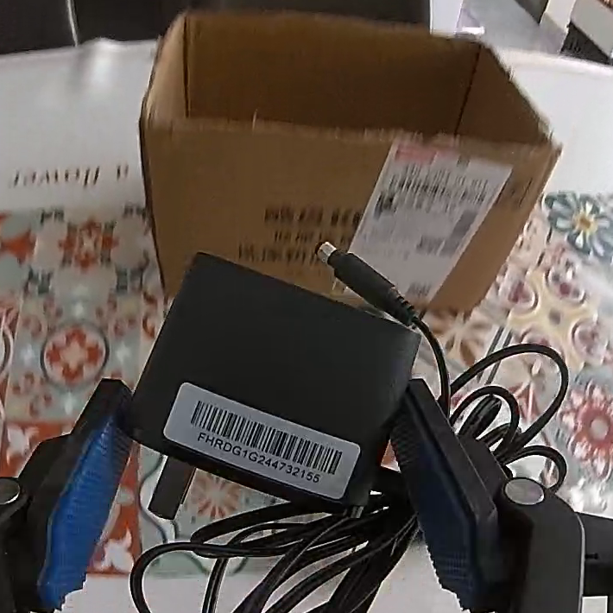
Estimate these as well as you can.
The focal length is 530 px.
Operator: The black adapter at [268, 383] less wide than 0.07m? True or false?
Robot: true
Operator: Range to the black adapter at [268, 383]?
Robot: 0.102m
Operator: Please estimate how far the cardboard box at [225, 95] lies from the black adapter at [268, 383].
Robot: 0.351m
